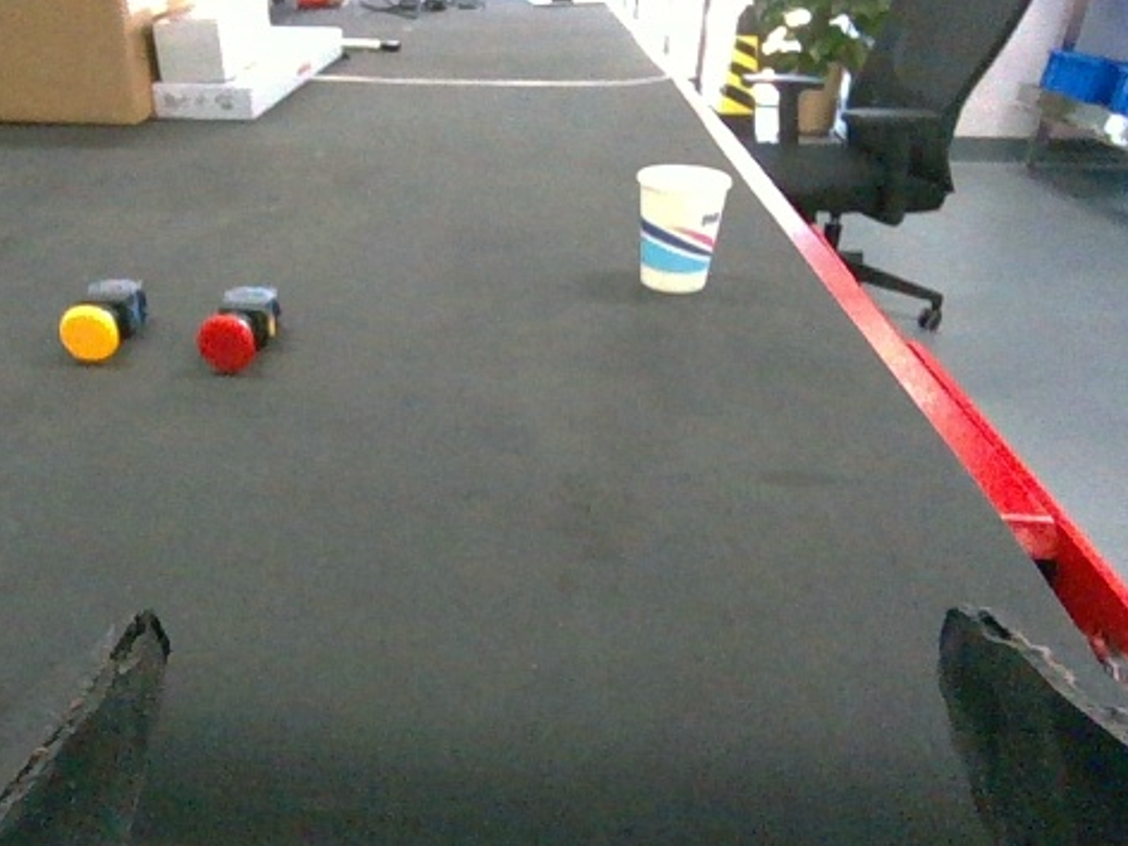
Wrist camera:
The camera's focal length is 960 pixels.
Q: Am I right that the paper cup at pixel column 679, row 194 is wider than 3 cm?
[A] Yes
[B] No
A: A
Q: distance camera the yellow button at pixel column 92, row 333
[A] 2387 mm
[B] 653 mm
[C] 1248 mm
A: B
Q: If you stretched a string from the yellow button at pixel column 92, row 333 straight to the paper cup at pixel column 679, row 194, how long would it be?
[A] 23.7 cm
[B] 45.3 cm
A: B
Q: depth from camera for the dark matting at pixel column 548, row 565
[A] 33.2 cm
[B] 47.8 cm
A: B
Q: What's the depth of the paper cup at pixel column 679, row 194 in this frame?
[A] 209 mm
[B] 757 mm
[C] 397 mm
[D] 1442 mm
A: B
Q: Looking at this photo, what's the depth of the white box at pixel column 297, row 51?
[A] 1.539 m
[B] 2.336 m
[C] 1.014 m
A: A
